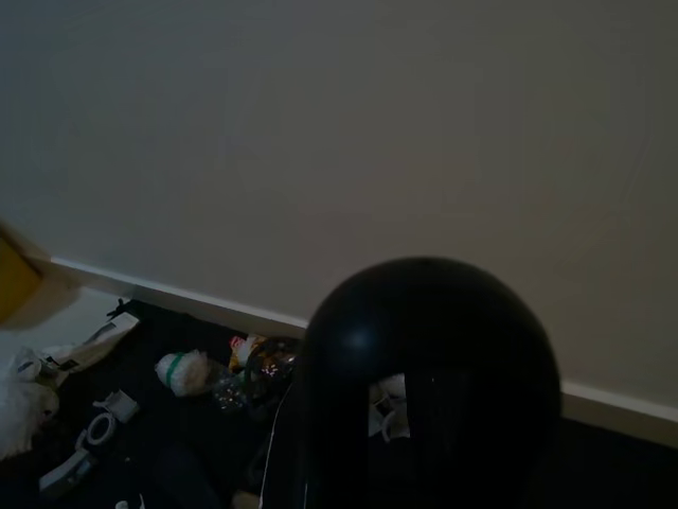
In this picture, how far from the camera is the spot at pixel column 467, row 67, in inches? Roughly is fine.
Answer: I'd estimate 12 inches.
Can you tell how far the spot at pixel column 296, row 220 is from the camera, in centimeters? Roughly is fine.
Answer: Maybe 49 centimeters.
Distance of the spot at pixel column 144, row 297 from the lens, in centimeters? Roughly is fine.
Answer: I'd estimate 81 centimeters.
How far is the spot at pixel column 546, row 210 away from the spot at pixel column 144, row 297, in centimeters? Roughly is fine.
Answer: Somewhere around 71 centimeters.
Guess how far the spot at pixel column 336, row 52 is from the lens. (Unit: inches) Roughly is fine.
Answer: The camera is 13 inches from the spot at pixel column 336, row 52.
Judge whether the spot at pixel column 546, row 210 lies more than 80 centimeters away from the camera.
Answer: nope
